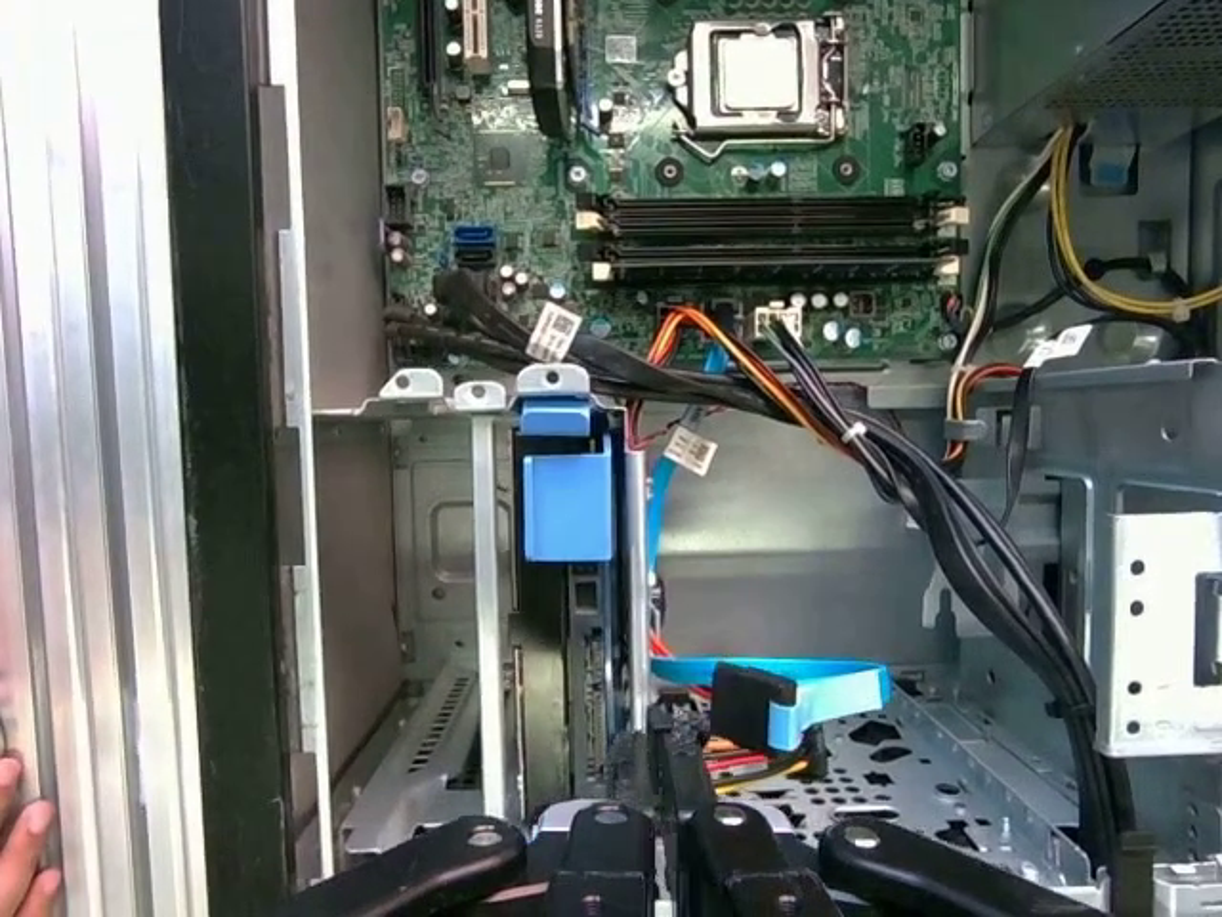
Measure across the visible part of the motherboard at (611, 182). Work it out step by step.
True size ~ 24.5 cm
Opposite edges: (384, 182), (961, 182)
Apparent size = 961 - 384 = 577 px
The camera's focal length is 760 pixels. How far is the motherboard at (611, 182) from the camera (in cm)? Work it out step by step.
Distance = focal length * true size / apparent size = 760 * 24.5 / 577 = 32.3 cm
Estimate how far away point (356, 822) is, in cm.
20.9
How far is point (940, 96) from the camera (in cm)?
32.0
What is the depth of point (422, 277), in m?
0.319
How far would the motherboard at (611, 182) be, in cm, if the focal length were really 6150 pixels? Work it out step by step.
Distance = focal length * true size / apparent size = 6150 * 24.5 / 577 = 261.1 cm
